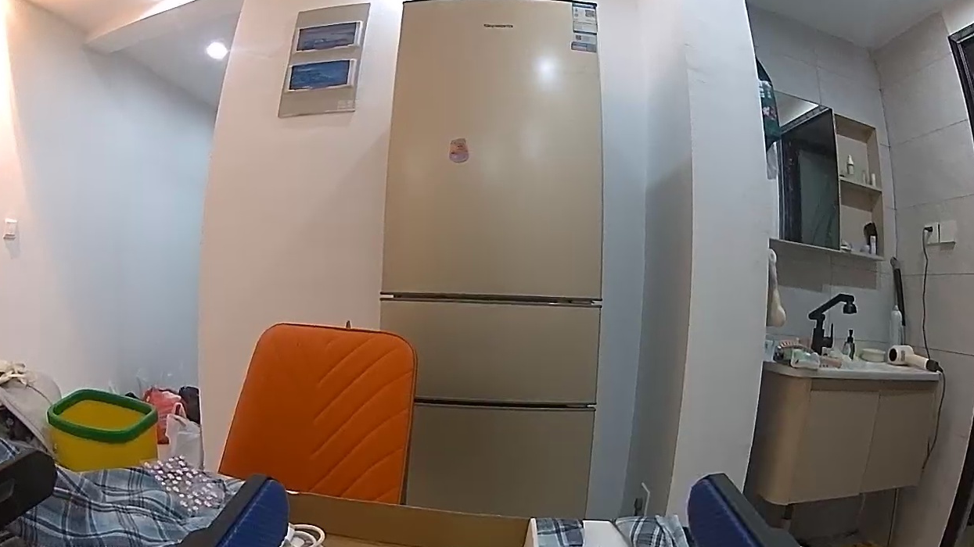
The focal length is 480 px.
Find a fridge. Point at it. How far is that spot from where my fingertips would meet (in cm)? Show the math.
Where the fingertips would meet: pixel (494, 469), depth: about 12.9 cm
Fridge: pixel (492, 259), depth: about 108.9 cm
Ahead = object depth - fingertip depth = 108.9 - 12.9 = 96.0 cm
Right of the fingertips: about 0.4 cm
Down from the fingertips: about -21.3 cm
Distance = sqrt(ahead^2 + right^2 + down^2) = sqrt(96.0^2 + 0.4^2 + (-21.3)^2) = 98.3 cm
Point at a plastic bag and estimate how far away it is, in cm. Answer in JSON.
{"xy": [184, 436], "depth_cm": 209.0}
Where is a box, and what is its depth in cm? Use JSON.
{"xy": [375, 545], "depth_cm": 39.4}
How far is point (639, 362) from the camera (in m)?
1.585
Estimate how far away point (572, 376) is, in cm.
110.5
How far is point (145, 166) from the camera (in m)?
2.452
